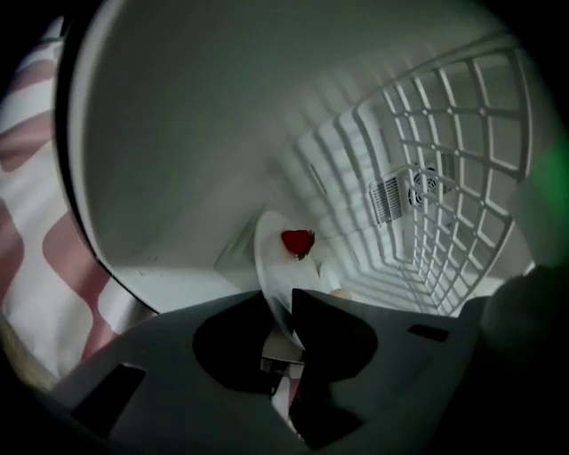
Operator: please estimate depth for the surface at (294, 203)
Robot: 0.222 m from the camera.
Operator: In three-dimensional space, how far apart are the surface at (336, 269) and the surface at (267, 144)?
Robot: Close to 0.300 m.
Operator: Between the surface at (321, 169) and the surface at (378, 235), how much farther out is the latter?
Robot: Roughly 0.054 m.
